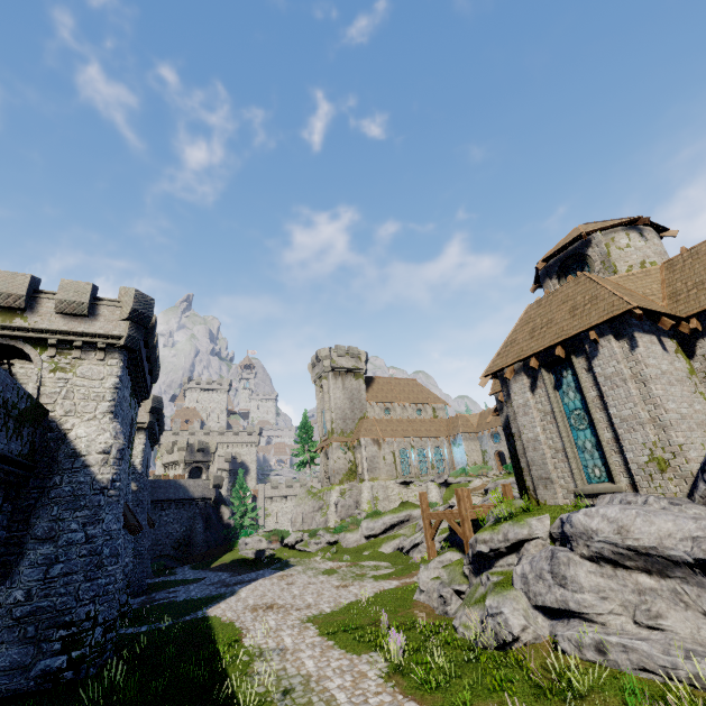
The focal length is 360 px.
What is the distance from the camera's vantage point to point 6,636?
1305 centimetres

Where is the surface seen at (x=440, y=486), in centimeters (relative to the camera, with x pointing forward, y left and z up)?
(4599, -1122, -1720)

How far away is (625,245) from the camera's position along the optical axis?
1678 cm

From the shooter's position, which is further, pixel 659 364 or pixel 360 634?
pixel 360 634

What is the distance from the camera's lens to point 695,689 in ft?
24.8

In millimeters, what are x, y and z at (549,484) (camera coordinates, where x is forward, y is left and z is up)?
(14236, -7777, -5227)

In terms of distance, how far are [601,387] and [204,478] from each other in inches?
2327

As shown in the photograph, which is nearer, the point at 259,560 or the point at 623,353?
the point at 623,353

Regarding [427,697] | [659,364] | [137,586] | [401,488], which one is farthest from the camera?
[401,488]

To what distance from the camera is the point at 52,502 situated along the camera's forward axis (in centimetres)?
1513

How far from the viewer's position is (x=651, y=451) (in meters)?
11.3

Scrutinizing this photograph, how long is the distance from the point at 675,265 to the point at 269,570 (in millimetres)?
34894

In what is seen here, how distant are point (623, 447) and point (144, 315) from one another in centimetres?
2245

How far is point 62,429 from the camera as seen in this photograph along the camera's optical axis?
54.3 feet

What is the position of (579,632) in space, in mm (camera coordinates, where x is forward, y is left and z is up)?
(9330, -5889, -7277)

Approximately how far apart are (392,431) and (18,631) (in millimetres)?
42806

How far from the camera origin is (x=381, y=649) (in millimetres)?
12593

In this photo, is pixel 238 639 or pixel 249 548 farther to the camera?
pixel 249 548

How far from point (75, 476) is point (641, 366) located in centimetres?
2260

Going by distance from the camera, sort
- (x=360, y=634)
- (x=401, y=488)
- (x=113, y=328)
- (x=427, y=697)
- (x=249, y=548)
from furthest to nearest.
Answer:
(x=401, y=488), (x=249, y=548), (x=113, y=328), (x=360, y=634), (x=427, y=697)

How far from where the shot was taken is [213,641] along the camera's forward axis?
15.2 m

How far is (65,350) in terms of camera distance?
702 inches

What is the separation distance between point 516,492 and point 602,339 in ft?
100
